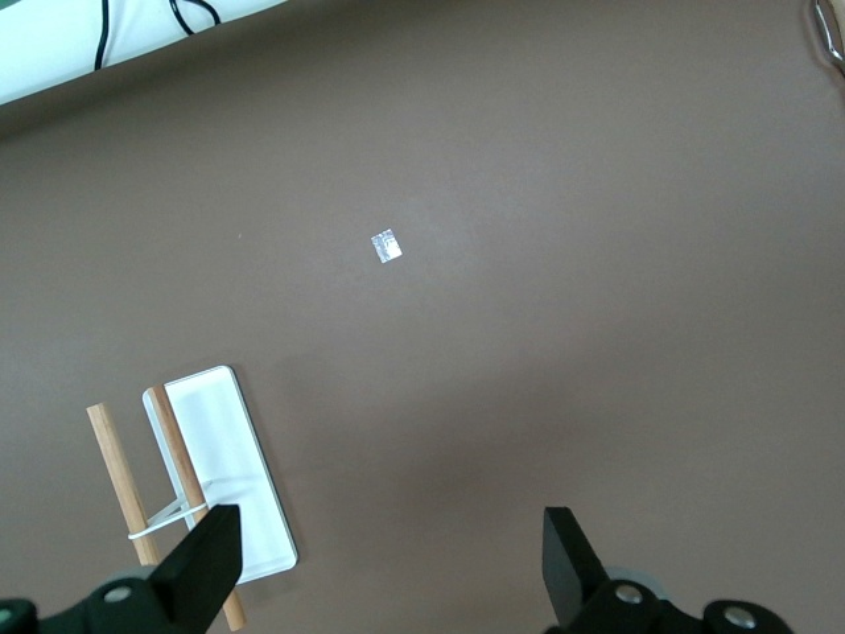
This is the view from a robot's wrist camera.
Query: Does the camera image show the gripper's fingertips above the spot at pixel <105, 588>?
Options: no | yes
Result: yes
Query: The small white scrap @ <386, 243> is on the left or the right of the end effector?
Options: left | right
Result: left
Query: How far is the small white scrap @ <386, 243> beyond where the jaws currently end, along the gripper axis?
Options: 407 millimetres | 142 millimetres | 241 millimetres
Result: 407 millimetres
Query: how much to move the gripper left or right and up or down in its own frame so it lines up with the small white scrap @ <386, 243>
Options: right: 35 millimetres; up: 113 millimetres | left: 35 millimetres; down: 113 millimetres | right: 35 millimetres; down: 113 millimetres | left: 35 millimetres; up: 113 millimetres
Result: left: 35 millimetres; up: 113 millimetres
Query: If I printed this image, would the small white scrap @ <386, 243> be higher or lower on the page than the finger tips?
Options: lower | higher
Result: higher
